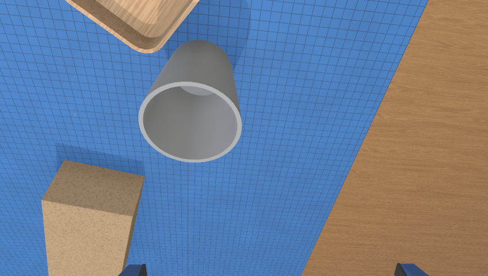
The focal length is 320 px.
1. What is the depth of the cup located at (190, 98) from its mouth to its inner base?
9.7 cm.
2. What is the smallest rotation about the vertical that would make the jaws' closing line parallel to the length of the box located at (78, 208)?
72 degrees.
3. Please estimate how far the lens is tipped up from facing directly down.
41 degrees.
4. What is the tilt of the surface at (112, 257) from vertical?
90 degrees.
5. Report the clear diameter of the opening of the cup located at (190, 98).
8.3 cm.
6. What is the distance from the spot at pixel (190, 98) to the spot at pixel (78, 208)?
20.3 cm.
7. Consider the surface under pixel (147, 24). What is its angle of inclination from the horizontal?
0 degrees.
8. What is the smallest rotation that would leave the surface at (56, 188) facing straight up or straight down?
90 degrees.
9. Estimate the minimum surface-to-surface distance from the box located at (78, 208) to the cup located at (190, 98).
15.7 cm.
